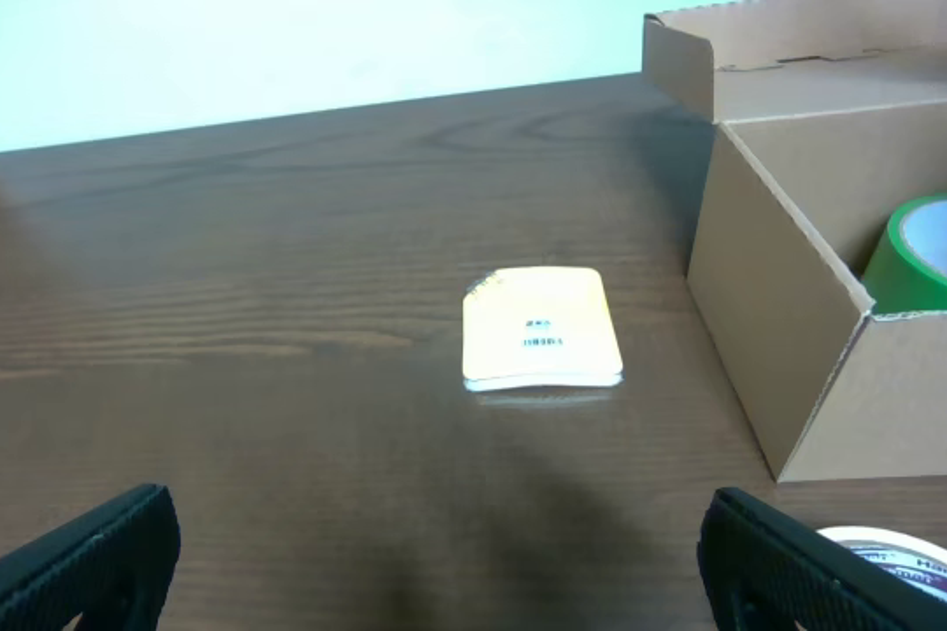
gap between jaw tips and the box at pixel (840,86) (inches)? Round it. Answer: 13
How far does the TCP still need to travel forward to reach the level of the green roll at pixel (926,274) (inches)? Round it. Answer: 6
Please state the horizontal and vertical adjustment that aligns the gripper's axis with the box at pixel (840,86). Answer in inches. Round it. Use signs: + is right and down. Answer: (9, -2)
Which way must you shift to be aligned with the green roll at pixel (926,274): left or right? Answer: right
